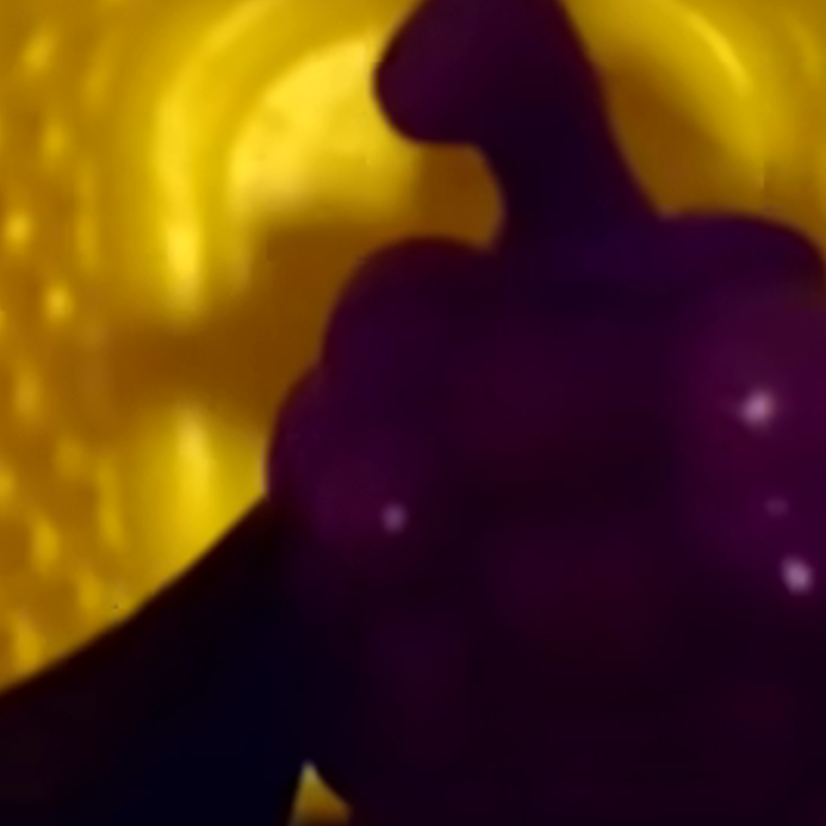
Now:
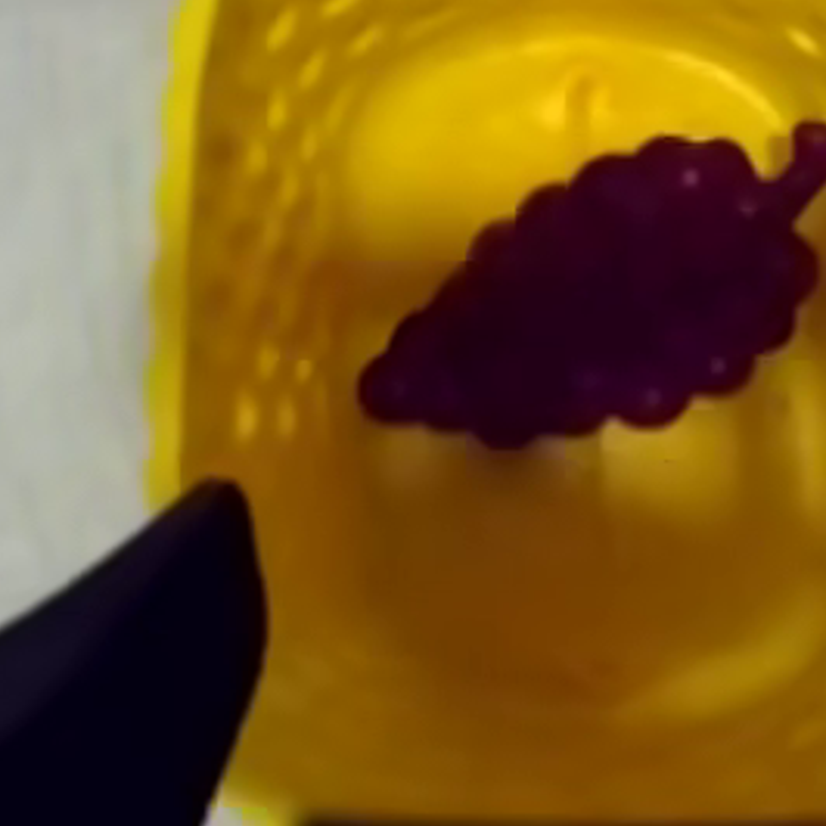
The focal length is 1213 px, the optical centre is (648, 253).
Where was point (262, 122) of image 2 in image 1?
out of view
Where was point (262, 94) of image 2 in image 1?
out of view
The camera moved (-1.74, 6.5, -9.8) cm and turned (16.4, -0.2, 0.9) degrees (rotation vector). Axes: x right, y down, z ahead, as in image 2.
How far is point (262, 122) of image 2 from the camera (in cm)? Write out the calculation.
Match in image 1: out of view, so can't triangulate
Estimated depth: about 25.0 cm
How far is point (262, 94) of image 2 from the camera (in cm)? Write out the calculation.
Match in image 1: out of view, so can't triangulate
Estimated depth: about 24.9 cm
